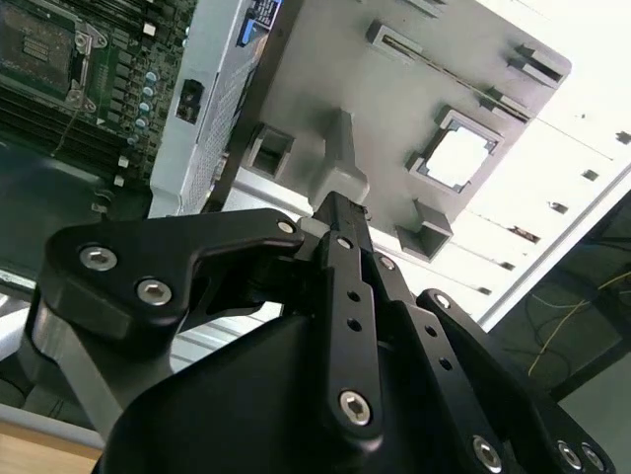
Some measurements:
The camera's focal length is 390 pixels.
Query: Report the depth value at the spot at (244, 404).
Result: About 63 millimeters.
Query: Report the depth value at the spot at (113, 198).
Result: About 353 millimeters.
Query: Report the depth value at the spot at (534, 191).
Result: About 379 millimeters.
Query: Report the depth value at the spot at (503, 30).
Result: About 302 millimeters.
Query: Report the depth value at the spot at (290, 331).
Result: About 83 millimeters.
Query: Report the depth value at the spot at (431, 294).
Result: About 117 millimeters.
